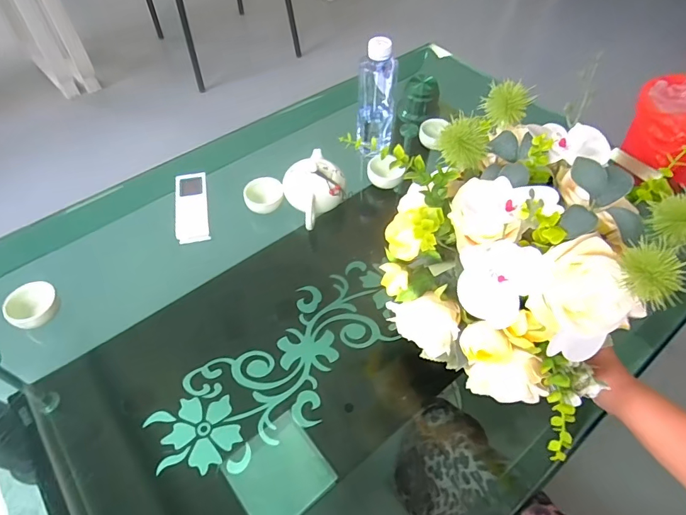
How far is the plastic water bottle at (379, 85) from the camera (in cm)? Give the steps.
Edges: (383, 35), (376, 147)
Physical size across the line of sight ≈ 17.3 cm
Size in pixels = √((383 − 376)² + (147 − 35)²) = 112 px
Focal length ≈ 430 px
Depth = focal length × physical size / size in pixels = 430 × 17.3 / 112 = 66.4 cm
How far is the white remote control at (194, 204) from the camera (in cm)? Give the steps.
Edges: (188, 174), (194, 242)
Physical size across the line of sight ≈ 10.2 cm
Size in pixels = √((194 − 188)² + (242 − 174)²) = 68 px
Depth = focal length × physical size / size in pixels = 430 × 10.2 / 68 = 64.5 cm
